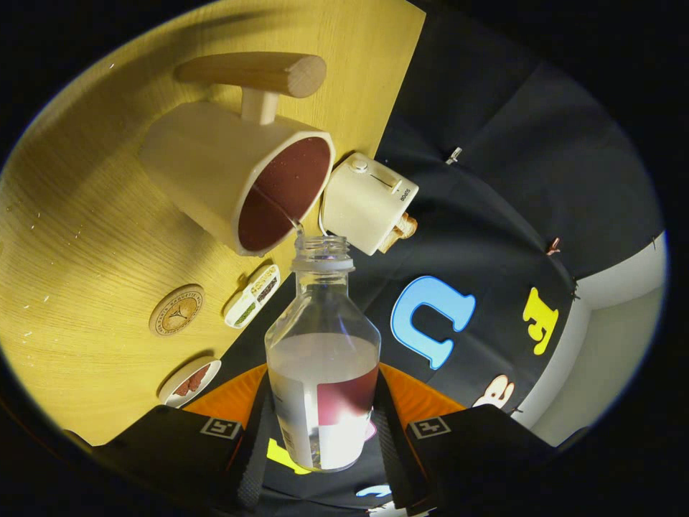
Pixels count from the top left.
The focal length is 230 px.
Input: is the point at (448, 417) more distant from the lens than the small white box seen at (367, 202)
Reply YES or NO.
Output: NO
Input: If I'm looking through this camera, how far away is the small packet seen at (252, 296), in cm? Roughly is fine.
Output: ~36 cm
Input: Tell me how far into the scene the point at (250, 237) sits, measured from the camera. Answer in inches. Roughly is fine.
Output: ~5 in
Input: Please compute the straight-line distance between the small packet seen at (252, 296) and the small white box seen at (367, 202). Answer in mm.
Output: ~277 mm
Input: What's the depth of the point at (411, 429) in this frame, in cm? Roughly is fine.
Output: ~6 cm
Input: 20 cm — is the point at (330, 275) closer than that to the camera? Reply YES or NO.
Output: YES
